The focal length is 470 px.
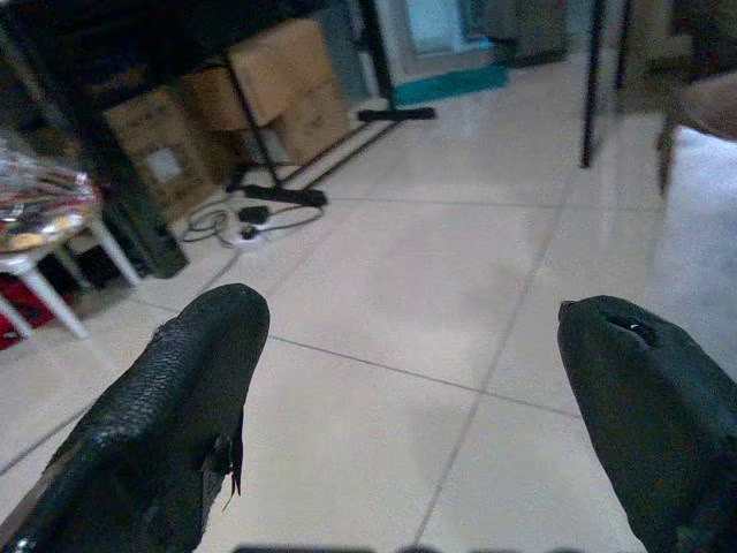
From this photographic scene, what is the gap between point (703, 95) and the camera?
21.83 inches

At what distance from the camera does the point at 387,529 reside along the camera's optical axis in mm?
627

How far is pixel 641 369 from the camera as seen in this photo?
0.237ft

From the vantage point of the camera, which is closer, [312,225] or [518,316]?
[518,316]

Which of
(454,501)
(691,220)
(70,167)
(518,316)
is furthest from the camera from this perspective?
(70,167)

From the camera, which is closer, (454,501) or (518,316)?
(454,501)

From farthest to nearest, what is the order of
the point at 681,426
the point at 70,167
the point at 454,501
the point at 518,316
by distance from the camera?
the point at 70,167 > the point at 518,316 > the point at 454,501 > the point at 681,426

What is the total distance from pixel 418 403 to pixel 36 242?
0.889 meters

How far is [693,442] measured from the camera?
62 mm

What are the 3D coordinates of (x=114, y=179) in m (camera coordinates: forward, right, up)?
(1.132, -0.629, 0.229)

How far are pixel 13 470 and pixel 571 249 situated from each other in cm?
113.8

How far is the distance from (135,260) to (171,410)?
1380 millimetres

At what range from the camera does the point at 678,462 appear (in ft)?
0.213

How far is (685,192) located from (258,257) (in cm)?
101.1

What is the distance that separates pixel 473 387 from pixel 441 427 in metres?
0.089

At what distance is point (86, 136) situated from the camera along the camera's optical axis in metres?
1.070

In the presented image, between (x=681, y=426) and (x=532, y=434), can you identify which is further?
(x=532, y=434)

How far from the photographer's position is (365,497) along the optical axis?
67.0 centimetres

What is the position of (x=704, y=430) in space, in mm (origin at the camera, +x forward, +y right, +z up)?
(60, 42, -20)

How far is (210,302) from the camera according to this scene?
88 millimetres

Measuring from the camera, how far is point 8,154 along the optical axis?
977 millimetres

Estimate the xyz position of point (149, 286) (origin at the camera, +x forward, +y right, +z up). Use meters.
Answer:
(1.265, -0.608, -0.032)

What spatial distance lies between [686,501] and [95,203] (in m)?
1.275
